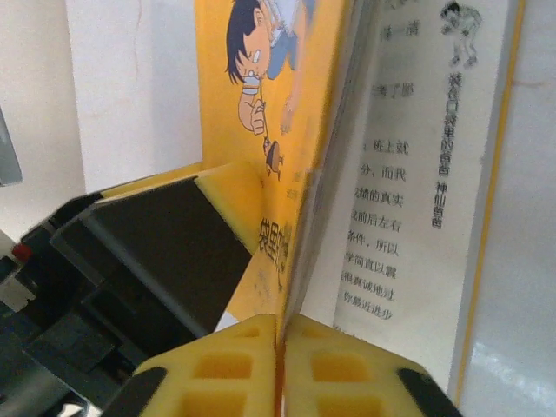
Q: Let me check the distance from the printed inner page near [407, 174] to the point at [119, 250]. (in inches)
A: 3.8 in.
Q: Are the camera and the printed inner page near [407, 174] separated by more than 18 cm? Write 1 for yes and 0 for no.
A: 0
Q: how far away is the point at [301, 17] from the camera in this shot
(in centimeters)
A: 12.2 cm.
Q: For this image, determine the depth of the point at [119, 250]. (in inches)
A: 4.0 in.
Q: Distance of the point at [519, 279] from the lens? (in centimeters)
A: 9.7 cm.
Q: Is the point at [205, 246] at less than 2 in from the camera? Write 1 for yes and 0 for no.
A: 0
